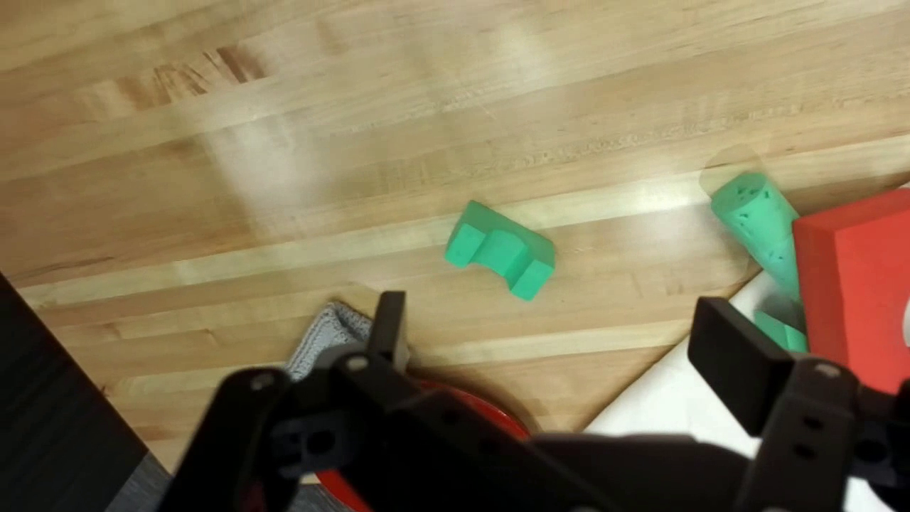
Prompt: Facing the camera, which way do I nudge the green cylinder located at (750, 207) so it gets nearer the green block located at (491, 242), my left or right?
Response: right

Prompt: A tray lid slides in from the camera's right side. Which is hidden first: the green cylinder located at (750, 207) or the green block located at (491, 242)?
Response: the green cylinder

